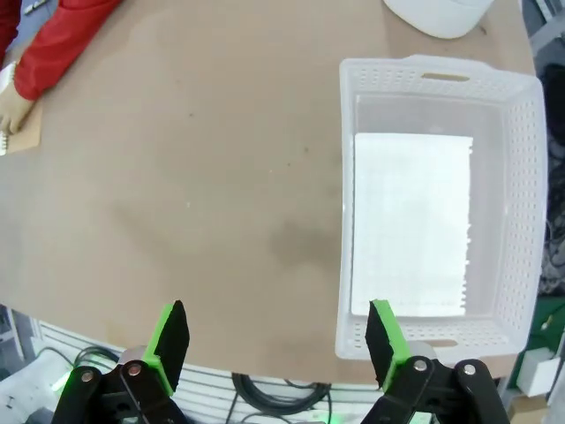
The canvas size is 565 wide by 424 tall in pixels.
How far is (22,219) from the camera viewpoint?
47.2 cm

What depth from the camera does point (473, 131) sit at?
0.313 metres

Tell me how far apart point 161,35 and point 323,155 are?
0.288m

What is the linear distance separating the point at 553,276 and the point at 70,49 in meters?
1.614

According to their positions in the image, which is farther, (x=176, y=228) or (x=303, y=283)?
(x=176, y=228)

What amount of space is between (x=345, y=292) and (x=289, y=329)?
12.4 cm

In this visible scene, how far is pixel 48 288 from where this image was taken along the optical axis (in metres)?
0.472

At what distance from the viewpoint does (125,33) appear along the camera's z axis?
1.280 ft

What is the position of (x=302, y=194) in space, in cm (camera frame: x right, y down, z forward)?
(2.2, -2.8, 36.3)

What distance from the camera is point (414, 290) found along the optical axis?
13.53 inches

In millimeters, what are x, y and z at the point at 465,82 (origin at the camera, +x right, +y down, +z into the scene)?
(185, -138, 266)

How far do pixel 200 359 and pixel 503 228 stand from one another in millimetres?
435

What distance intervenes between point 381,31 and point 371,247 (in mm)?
258

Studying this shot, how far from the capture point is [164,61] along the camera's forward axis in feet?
1.250

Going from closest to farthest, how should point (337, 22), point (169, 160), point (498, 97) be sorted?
1. point (498, 97)
2. point (337, 22)
3. point (169, 160)

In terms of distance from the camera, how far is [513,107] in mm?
280

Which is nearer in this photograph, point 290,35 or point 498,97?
point 498,97

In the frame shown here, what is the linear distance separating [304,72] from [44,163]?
0.459m

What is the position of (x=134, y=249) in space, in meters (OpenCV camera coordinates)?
(-0.209, 0.043, 0.417)

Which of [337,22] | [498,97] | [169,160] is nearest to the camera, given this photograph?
[498,97]

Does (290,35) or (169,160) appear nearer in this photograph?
(290,35)

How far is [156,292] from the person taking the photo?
0.417 metres

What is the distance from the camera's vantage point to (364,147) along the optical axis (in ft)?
1.116
